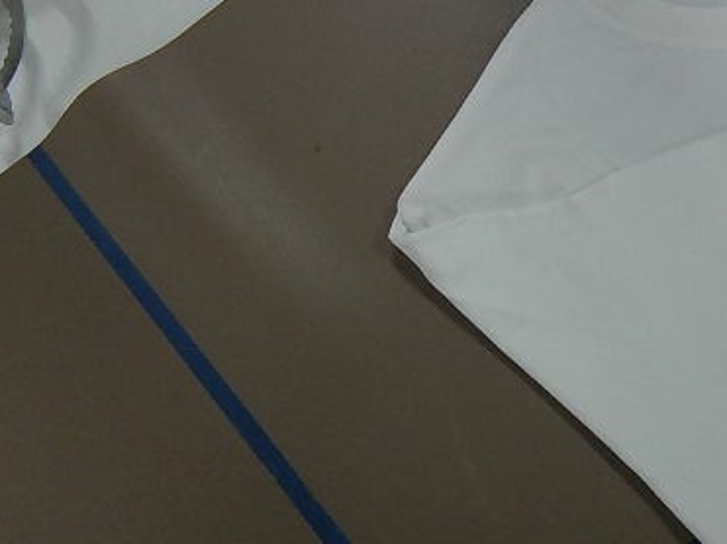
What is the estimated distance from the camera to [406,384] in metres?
0.448

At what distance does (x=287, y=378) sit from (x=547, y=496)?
14.2 centimetres

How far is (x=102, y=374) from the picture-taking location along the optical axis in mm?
488

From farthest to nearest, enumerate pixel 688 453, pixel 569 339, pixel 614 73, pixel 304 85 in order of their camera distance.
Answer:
pixel 304 85 → pixel 614 73 → pixel 569 339 → pixel 688 453

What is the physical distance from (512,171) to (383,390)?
0.437ft

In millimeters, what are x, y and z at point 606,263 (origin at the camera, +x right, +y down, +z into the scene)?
(121, -5, 446)

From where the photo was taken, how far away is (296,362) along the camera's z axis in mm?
466

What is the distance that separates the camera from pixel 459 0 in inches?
20.48

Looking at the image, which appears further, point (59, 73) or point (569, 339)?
point (59, 73)

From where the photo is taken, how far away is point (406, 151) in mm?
495

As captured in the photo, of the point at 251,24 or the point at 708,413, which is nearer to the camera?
the point at 708,413

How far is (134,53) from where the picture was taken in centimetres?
69.1

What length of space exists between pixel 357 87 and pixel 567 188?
0.133m

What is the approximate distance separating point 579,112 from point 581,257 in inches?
3.25

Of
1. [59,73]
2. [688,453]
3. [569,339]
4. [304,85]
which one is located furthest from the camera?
[59,73]

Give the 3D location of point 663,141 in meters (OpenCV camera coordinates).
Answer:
(0.155, -0.068, 0.462)

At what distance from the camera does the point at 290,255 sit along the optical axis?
48.8cm

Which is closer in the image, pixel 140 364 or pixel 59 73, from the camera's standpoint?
pixel 140 364

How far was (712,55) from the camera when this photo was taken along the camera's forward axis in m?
0.473

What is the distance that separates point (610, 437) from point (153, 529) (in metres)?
0.225

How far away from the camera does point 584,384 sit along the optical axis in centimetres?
42.7

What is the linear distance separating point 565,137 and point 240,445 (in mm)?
230

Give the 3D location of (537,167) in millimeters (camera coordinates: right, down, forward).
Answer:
(91, -55, 473)
